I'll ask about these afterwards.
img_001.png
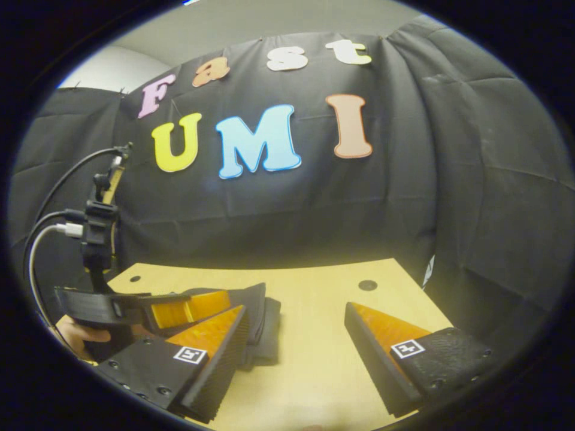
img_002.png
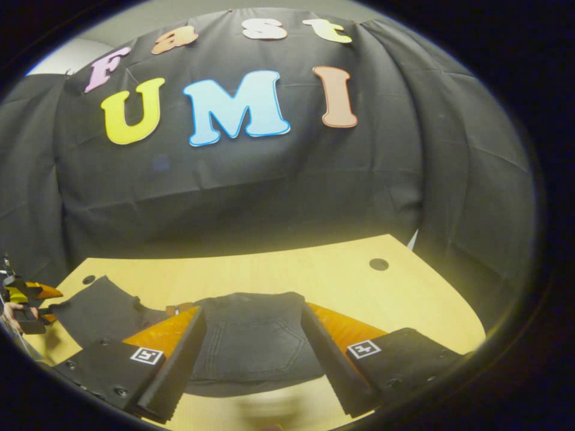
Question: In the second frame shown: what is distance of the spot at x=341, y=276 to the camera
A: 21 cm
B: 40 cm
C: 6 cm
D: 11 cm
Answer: B: 40 cm

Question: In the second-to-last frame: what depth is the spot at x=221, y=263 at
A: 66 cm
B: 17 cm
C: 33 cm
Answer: A: 66 cm

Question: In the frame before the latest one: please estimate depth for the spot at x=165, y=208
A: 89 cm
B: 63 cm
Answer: B: 63 cm

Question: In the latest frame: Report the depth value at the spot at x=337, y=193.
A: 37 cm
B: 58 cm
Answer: B: 58 cm

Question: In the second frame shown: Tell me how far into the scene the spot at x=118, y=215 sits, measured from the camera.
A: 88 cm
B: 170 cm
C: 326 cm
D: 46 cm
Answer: D: 46 cm

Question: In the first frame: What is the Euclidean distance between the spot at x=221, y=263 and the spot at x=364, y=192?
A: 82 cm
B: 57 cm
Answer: B: 57 cm

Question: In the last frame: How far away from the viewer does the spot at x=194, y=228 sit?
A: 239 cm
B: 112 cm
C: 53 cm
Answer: C: 53 cm

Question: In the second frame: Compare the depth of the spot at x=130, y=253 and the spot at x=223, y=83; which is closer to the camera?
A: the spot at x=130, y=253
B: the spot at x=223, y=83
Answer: B: the spot at x=223, y=83

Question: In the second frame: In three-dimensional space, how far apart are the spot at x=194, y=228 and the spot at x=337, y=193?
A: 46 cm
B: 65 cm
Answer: A: 46 cm

